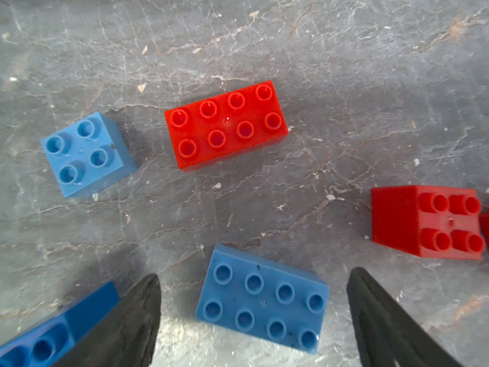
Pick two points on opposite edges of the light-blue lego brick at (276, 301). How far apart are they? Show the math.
Real span ≈ 6.3 cm
Opposite edges: (205, 280), (323, 316)
Span in the image = √((323 − 205)² + (316 − 280)²) = 123 px
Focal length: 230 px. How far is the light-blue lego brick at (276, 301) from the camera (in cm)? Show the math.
Distance from the camera = focal length × real span / span in the image = 230 × 6.3 / 123 = 11.8 cm
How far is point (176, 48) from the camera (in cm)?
15.4
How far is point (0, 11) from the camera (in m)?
0.148
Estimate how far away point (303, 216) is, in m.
0.146
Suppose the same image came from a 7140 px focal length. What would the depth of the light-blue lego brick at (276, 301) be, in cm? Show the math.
Distance from the camera = focal length × real span / span in the image = 7140 × 6.3 / 123 = 365.7 cm
